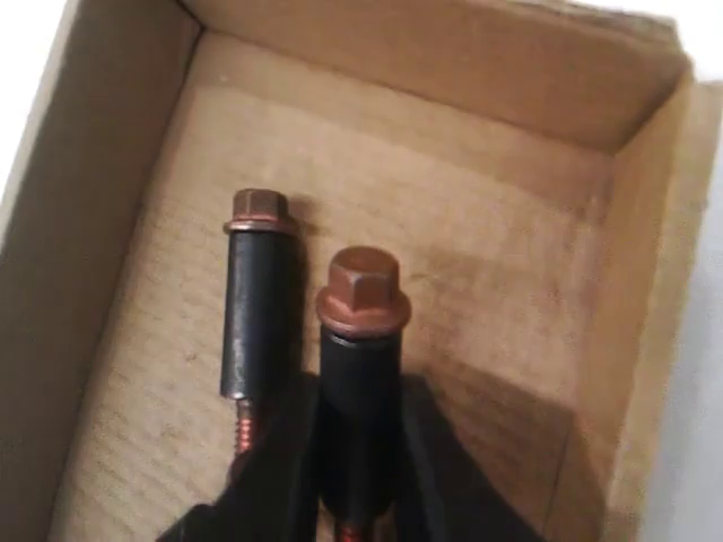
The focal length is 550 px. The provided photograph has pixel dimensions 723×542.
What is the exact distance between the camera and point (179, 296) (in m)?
0.16

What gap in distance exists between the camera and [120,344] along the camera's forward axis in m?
0.17

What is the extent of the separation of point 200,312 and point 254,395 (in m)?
0.04

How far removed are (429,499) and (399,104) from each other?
0.11 m

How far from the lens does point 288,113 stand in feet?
0.54

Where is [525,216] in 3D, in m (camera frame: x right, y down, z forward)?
(0.038, -0.007, 0.141)

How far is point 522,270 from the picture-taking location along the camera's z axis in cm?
13.9

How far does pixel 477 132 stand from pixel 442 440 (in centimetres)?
8.4

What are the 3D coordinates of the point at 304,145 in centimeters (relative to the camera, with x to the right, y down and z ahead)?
(-2.1, -2.9, 16.1)

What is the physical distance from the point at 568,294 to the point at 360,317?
6.5 centimetres

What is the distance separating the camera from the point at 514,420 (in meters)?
0.13

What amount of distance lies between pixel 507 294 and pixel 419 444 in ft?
0.19

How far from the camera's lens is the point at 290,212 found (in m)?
0.16

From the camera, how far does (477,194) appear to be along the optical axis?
14.5 cm

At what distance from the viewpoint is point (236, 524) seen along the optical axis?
73 mm

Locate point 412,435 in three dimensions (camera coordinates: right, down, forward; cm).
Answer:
(0.6, 3.3, 9.6)

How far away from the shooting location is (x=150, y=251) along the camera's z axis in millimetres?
170

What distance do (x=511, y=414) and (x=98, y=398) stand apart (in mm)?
120
